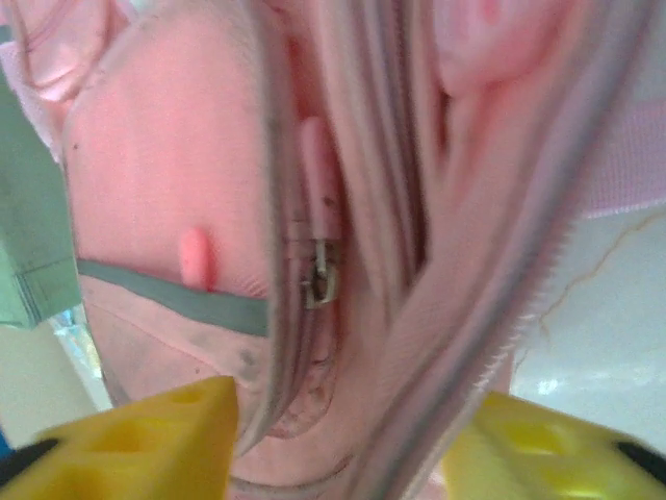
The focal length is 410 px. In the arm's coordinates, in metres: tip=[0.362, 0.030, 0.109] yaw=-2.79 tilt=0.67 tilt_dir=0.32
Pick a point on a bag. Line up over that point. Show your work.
Bag: at (327, 195)
Where the gripper would land: (483, 256)
Error right in the image ~ -0.031 m
Error up in the image ~ 0.033 m
Image right, in the arm's axes = (cos(yaw), sin(yaw)) = (cos(-2.79), sin(-2.79)) = (-0.939, -0.344)
Image up, in the arm's axes = (-sin(yaw), cos(yaw)) = (0.344, -0.939)
Move = error right * image right + error up * image up = -0.031 * (-0.939, -0.344) + 0.033 * (0.344, -0.939) = (0.040, -0.020) m
Goal = tip + move = (0.362, 0.030) + (0.040, -0.020) = (0.402, 0.010) m
Length of the move = sqrt(0.040**2 + (-0.020)**2) = 0.045 m
Lined up before the move (within 0.02 m)? 0.045 >= 0.02, so no
